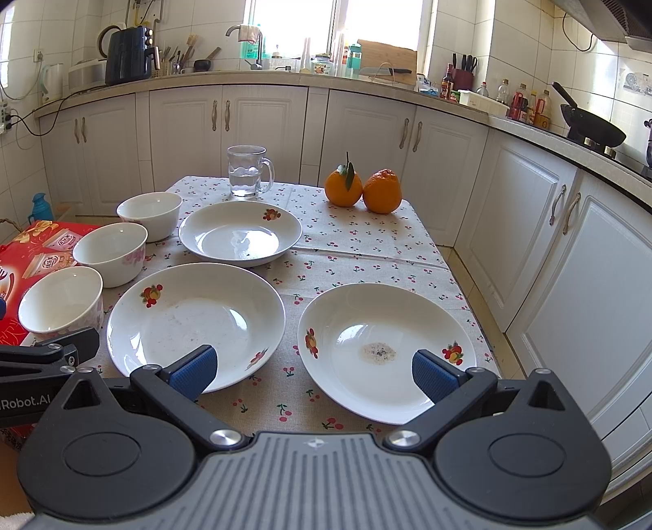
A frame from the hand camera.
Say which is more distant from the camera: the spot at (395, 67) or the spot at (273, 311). the spot at (395, 67)
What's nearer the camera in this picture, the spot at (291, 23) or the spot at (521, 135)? the spot at (521, 135)
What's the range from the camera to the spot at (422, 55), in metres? 1.364 metres
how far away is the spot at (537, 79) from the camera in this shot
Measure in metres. 1.076 metres
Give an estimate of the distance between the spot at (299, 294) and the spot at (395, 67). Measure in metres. 1.592 metres
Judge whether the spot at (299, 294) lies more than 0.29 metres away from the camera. yes
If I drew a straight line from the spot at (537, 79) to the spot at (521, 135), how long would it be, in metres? 0.824 metres
